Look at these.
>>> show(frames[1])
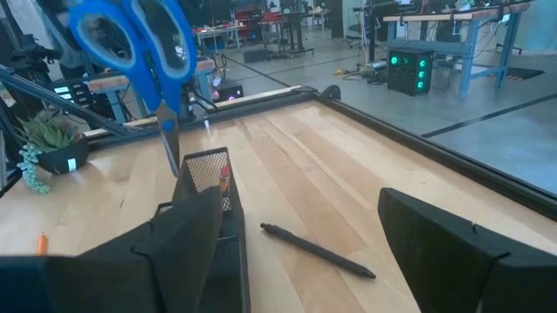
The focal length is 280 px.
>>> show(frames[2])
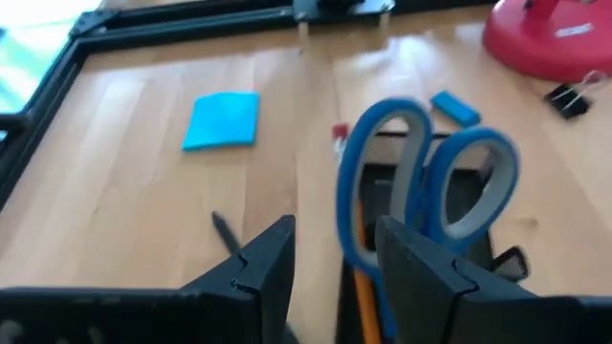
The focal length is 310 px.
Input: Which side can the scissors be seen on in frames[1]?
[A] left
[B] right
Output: A
